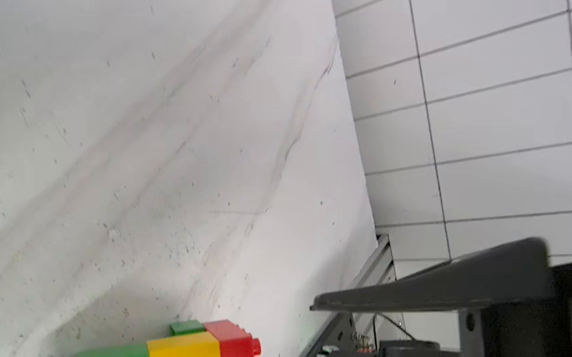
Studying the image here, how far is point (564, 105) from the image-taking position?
23.23 inches

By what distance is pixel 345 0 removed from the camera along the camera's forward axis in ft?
2.157

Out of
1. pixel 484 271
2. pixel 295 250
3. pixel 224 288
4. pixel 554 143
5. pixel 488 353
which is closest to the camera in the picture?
pixel 484 271

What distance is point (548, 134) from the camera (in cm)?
60.4

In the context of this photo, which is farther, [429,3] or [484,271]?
[429,3]

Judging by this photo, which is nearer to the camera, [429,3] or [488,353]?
[488,353]

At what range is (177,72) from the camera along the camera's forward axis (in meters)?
0.354

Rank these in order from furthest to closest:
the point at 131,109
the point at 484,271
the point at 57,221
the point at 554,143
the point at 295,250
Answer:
the point at 554,143, the point at 295,250, the point at 131,109, the point at 57,221, the point at 484,271

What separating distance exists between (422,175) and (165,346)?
519 mm

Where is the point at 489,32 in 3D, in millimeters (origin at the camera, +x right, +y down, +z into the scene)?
(237, -159, 603)

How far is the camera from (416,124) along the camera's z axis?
0.663 m

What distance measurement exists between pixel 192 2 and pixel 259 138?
0.130 meters

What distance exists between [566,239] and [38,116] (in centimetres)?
62.6

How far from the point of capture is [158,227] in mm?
312

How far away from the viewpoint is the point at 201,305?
34.1 centimetres

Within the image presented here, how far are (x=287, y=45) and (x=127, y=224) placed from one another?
1.016ft

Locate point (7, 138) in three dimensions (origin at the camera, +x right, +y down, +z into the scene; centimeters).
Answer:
(-14.5, -1.9, 22.3)

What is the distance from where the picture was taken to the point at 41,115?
0.799 feet

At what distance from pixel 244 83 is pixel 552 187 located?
0.418 m

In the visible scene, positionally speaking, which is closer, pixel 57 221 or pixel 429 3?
pixel 57 221

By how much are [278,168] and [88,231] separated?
24.7 cm

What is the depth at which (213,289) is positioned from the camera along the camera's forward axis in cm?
35.7

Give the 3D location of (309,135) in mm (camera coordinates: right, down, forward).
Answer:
(24, -44, 550)
